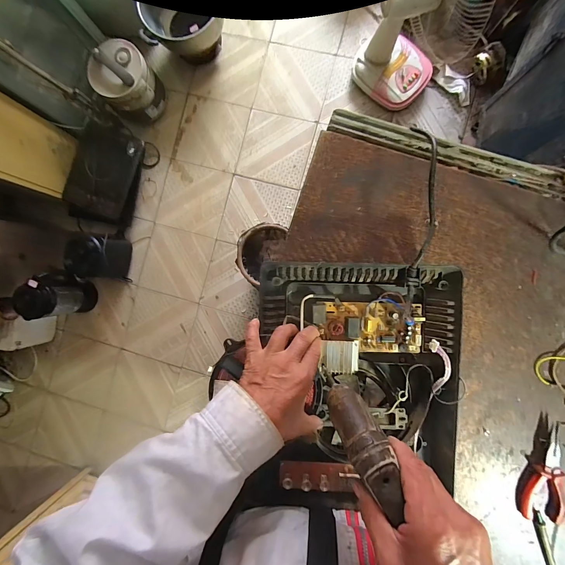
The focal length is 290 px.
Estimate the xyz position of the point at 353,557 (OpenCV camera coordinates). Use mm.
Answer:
(73, 283, 297)

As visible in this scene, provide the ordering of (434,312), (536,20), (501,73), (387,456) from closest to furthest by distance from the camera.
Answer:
(387,456)
(434,312)
(536,20)
(501,73)

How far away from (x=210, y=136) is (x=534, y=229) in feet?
3.89

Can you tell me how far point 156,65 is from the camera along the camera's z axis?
1201 millimetres

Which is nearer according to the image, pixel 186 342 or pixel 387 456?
pixel 387 456

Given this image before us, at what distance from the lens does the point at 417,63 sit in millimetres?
1148

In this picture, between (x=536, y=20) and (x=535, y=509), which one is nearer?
(x=535, y=509)

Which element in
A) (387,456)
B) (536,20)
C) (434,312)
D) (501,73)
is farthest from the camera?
(501,73)

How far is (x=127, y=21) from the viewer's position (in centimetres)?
114.6

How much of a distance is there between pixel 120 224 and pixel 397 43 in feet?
4.29

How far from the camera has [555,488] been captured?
415 millimetres

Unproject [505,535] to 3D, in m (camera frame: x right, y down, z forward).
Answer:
(0.337, 0.383, 0.438)

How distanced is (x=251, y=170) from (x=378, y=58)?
0.63m

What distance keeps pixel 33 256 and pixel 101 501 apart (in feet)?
3.63

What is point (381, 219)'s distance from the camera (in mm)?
438

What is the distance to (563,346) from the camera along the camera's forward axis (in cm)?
42.3

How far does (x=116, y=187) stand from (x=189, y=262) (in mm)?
389

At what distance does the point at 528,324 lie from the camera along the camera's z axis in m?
0.43

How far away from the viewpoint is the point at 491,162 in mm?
440

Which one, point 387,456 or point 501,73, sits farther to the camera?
point 501,73

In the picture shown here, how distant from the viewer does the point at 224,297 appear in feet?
3.98

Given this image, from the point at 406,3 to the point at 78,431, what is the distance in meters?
1.90

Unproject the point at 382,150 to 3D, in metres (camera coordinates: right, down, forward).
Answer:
(0.150, -0.199, 0.435)
